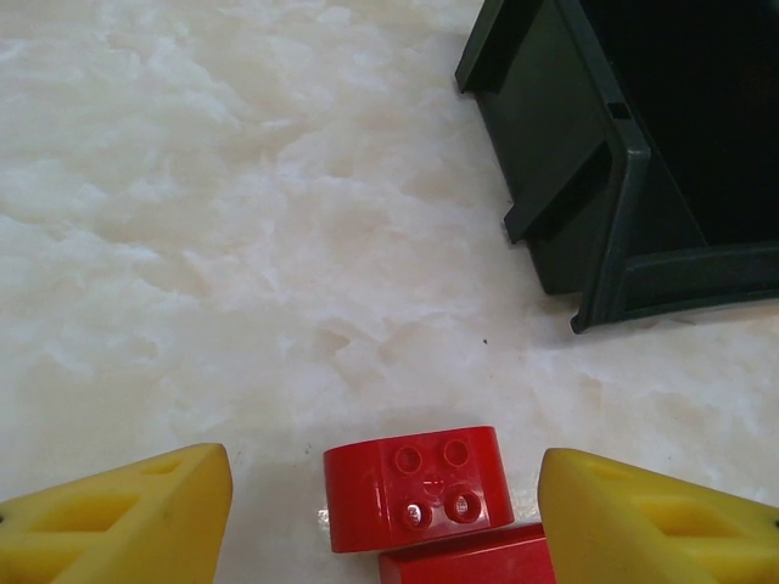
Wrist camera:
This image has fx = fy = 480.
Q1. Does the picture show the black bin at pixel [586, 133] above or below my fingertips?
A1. Above.

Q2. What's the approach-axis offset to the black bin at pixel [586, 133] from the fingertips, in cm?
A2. 10.4 cm.

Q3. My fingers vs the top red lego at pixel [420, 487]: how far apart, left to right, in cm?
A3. Right by 1.1 cm.

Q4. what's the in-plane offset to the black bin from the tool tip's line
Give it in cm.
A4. Right by 6.9 cm / up by 5.0 cm.

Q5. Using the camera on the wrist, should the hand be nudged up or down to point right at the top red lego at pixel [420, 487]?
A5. Down.

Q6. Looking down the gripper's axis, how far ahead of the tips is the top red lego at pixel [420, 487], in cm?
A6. 3.8 cm.

